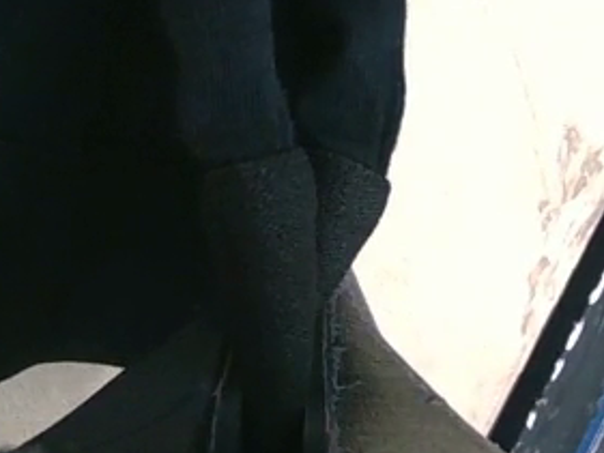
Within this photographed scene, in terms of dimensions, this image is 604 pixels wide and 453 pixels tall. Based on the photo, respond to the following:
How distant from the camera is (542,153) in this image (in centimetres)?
27.4

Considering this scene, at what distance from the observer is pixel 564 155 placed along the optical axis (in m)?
0.286

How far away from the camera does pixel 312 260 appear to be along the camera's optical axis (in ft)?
0.356

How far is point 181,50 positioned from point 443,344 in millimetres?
187

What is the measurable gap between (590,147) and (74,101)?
21.1 cm

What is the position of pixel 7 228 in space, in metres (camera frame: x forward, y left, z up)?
(0.132, 0.041, 0.000)

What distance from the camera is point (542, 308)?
31.6 cm

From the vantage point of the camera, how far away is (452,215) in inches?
9.81

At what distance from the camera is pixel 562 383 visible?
13.64 inches

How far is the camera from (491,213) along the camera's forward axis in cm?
26.5

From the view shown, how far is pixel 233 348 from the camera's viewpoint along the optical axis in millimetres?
102

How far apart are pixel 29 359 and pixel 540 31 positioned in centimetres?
16.3

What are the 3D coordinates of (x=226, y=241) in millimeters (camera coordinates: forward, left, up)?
(105, 8, -1)

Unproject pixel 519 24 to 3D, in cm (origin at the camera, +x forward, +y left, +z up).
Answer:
(23.7, -5.7, 5.3)

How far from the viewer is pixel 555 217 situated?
0.977 feet
